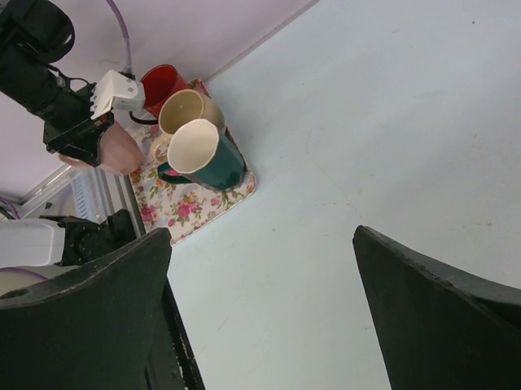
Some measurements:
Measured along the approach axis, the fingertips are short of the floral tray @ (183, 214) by 23.8 cm.
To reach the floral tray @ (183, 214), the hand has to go left.
